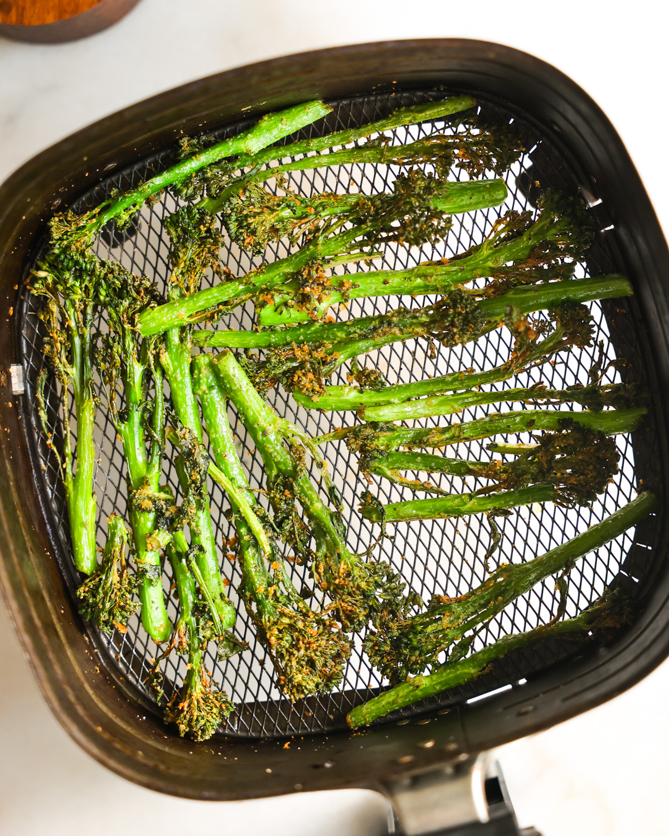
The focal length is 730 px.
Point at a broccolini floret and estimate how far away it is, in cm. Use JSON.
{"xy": [110, 583], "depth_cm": 24.2}
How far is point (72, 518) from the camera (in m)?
0.251
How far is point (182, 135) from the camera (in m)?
0.244
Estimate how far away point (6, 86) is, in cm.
27.4
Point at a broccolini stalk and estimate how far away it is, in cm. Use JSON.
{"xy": [180, 380], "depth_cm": 24.5}
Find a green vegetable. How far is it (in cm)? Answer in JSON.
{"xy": [403, 325], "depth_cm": 23.8}
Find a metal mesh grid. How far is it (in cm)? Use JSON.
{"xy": [397, 362], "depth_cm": 26.3}
